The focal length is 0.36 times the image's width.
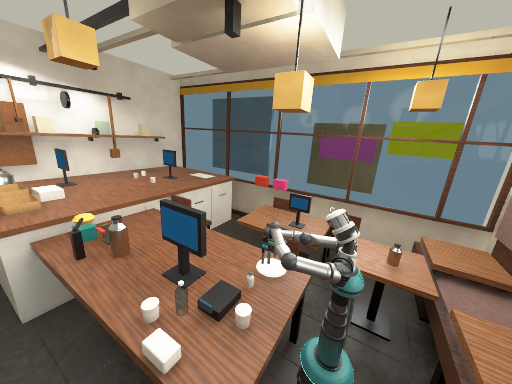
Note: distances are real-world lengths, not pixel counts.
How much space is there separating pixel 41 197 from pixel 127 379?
2.206 metres

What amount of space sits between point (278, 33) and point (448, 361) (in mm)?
2806

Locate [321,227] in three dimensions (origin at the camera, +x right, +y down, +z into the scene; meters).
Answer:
(0.873, 0.473, 2.678)

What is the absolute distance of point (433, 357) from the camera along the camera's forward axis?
73.97 inches

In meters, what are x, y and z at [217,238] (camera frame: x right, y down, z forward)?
(-0.417, 0.504, 2.177)

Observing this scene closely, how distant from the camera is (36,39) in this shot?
2990mm

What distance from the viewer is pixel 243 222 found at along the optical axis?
8.815 ft

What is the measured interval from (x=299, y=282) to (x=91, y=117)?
451.9cm

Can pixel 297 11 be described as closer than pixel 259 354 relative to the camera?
No

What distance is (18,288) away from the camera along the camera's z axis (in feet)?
6.178

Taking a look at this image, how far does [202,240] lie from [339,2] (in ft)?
8.075

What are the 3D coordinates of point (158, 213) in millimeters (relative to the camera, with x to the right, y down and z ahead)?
(-1325, 292, 2731)

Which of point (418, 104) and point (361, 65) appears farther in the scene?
point (361, 65)

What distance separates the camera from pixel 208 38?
1.963 m

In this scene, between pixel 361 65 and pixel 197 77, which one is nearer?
pixel 361 65

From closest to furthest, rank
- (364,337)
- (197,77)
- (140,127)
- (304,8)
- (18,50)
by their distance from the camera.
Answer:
(304,8) → (364,337) → (18,50) → (140,127) → (197,77)

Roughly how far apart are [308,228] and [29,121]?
4.469 metres

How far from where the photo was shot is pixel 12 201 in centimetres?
220.7

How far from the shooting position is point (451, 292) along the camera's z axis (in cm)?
182.7

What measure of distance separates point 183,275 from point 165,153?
295.6 cm

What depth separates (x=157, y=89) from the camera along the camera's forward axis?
465.9cm

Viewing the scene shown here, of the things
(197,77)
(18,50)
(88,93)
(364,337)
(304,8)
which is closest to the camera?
(304,8)

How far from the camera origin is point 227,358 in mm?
1020
